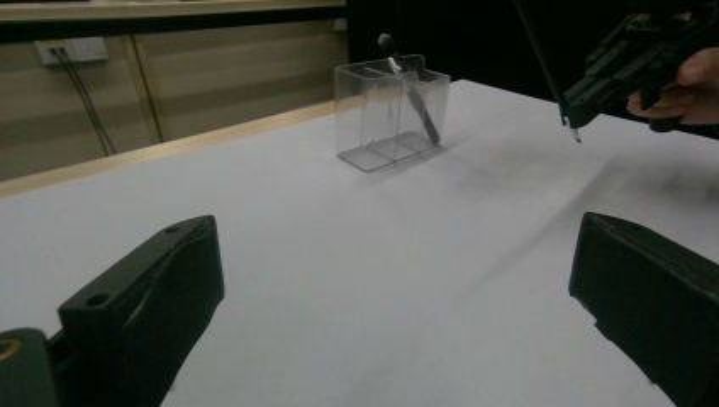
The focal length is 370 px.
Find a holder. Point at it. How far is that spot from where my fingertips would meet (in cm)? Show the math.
Where the fingertips would meet: at (391, 228), depth ≈ 11.4 cm
Holder: at (390, 111), depth ≈ 37.9 cm
Ahead = object depth - fingertip depth = 37.9 - 11.4 = 26.5 cm
Right of the fingertips ≈ 2.2 cm
Down from the fingertips ≈ -10.3 cm
Distance = √(ahead² + right² + down²) = √(26.5² + 2.2² + (-10.3)²) = 28.5 cm
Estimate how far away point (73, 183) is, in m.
0.363
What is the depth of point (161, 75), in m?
1.329
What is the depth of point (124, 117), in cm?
129.6
